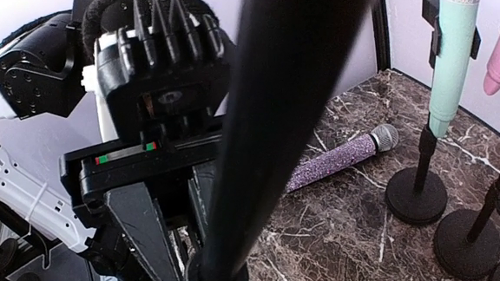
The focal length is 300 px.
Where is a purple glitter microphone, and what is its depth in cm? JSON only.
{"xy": [383, 139], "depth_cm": 46.5}
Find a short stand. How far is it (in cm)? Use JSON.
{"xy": [466, 238], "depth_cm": 31.7}
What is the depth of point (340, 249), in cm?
41.6
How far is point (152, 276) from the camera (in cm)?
12.0
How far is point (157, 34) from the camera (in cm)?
6.2
